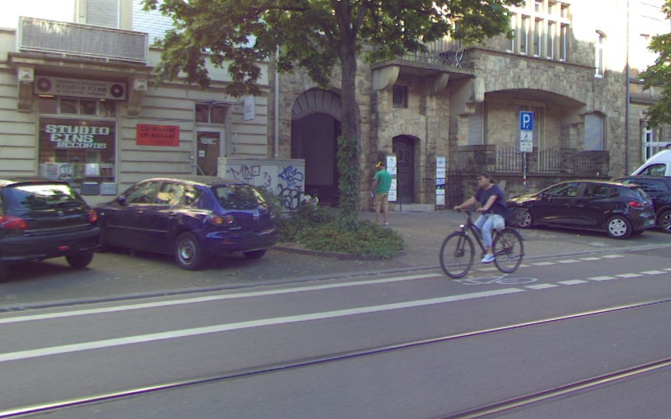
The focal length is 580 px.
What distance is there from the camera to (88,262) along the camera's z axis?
31.0ft

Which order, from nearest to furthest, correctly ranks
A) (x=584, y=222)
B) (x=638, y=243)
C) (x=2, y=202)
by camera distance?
(x=2, y=202) → (x=638, y=243) → (x=584, y=222)

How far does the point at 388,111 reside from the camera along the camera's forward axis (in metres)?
20.2

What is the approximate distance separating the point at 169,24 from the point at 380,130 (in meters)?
8.72

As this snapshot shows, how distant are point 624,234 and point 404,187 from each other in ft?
27.2

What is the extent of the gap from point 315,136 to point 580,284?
16.5 metres

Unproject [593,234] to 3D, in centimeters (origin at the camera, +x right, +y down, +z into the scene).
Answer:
(645, 58, 1468)

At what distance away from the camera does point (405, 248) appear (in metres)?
11.8

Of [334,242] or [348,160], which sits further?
[348,160]

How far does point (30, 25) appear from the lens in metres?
13.8

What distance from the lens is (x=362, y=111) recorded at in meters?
20.1

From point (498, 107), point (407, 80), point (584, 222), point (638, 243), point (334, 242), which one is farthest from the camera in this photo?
point (498, 107)

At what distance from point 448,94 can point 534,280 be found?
14.6 metres

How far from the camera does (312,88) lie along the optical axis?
19689 millimetres

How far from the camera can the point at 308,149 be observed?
2411 cm

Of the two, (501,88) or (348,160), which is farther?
(501,88)

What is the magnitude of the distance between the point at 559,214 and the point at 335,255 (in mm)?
8176

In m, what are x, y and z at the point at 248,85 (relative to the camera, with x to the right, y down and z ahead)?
(-2.36, -3.25, 15.59)

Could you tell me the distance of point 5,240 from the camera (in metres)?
8.06

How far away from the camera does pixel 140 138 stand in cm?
1633

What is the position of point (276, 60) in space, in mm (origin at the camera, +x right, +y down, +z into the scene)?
(-1613, -3879, 15464)

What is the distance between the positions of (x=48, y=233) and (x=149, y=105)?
8642mm

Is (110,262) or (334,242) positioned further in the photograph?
(334,242)
